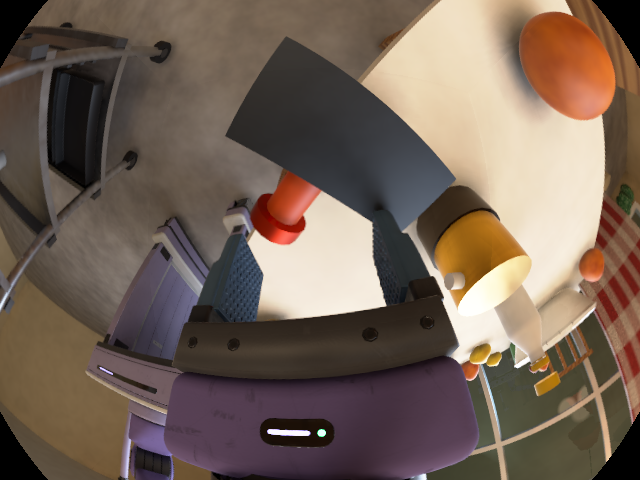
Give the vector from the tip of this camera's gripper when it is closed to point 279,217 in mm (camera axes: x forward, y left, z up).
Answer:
(23, 24, 20)

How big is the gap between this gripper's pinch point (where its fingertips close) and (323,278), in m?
0.20

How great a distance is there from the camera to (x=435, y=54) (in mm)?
131

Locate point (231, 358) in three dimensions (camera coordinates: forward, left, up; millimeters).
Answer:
(58, 28, -37)

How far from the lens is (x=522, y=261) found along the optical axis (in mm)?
141

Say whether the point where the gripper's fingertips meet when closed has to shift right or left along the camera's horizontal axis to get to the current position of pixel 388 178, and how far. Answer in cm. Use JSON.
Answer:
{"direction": "right", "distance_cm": 4.0}

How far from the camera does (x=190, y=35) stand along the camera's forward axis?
49.0cm

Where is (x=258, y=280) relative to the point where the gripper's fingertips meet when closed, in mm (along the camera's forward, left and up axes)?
(1, 34, -22)

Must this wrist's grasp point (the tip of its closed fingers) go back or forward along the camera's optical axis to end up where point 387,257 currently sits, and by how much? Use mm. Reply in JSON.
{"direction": "back", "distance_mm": 37}

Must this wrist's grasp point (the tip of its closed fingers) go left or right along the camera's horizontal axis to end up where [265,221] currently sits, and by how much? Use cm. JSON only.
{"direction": "left", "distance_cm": 3.3}

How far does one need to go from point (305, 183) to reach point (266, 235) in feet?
0.16

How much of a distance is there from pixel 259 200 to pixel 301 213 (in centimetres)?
3.4

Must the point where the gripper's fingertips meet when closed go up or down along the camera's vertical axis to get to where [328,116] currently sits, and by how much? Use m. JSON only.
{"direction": "up", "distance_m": 0.057}

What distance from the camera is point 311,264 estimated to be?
0.989 ft

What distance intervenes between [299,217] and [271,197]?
26 millimetres

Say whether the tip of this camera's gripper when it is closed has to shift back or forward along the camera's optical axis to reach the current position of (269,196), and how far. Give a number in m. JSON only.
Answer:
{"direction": "forward", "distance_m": 0.039}

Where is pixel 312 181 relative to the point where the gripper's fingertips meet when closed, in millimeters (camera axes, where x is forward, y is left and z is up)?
(-27, -1, 32)

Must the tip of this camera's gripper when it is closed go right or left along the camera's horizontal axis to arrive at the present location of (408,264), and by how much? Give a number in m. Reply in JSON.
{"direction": "right", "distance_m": 0.041}

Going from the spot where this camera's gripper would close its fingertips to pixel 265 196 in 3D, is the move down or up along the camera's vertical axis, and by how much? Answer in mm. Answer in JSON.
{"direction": "up", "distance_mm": 38}

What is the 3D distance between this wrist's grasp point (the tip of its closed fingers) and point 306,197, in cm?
3.6
